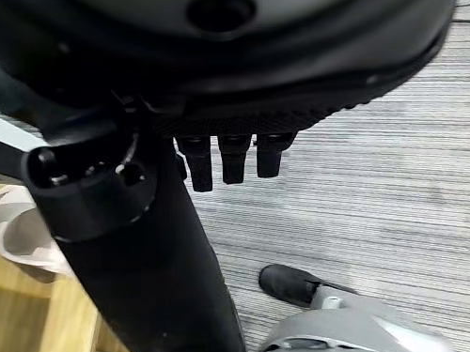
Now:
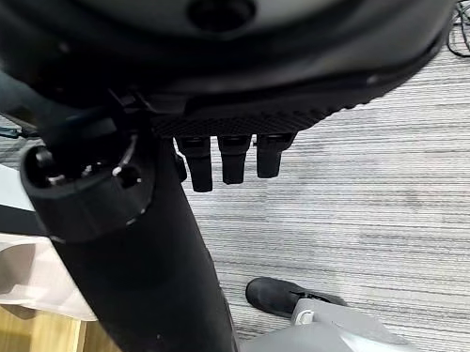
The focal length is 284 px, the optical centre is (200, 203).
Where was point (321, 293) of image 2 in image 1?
[335, 284]
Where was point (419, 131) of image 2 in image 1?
[447, 128]
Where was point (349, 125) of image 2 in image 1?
[376, 116]
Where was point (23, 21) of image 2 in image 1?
on the gripper
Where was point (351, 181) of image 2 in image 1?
[374, 174]
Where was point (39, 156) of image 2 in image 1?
on the gripper
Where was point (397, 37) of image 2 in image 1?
on the gripper
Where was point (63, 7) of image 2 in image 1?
on the gripper
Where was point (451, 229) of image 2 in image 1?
out of view
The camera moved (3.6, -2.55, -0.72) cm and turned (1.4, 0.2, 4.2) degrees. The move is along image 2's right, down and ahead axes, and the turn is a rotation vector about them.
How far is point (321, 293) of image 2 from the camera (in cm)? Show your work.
In image 1: (335, 284)
Lens distortion: small
Without the rotation = (335, 284) rotated by (-1.4, -0.2, -4.2) degrees = (341, 281)
Disparity in x = 341 − 321 = 20 px
Pixels from centre = 341 − 200 = 141 px
Depth = (focal length × move right − pixels from centre × move ahead) ÷ disparity = (284 × 3.6 − 141 × (-0.72)) ÷ 20 = (1022.4 − (-101.52)) ÷ 20 = 1123.92 ÷ 20 = 56.2 cm
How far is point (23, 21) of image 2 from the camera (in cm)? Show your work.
In image 1: it moves with the camera, so can't triangulate
Depth ≈ 3.9 cm
